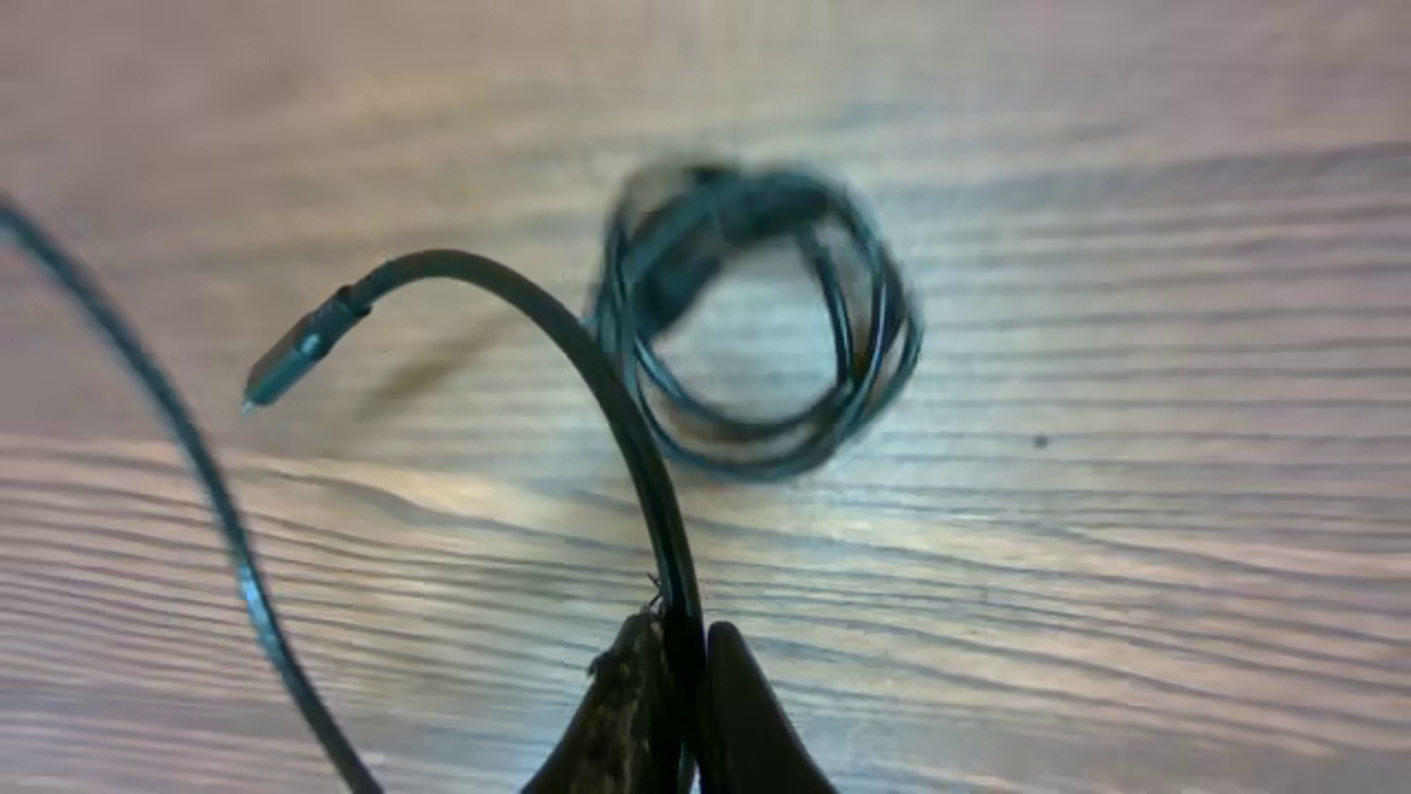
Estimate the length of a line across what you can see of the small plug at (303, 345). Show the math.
Actual span ≈ 4.6 cm
Edges: (243, 404), (349, 301)
Apparent span = √((349 − 243)² + (404 − 301)²) = 148 px
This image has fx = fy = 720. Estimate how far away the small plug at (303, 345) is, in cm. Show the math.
Distance = focal length × actual span / apparent span = 720 × 4.6 / 148 = 22.4 cm
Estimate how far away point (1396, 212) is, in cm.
20.1
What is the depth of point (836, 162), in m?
0.211
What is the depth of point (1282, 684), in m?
0.194
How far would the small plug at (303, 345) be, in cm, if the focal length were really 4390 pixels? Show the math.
Distance = focal length × actual span / apparent span = 4390 × 4.6 / 148 = 136.4 cm
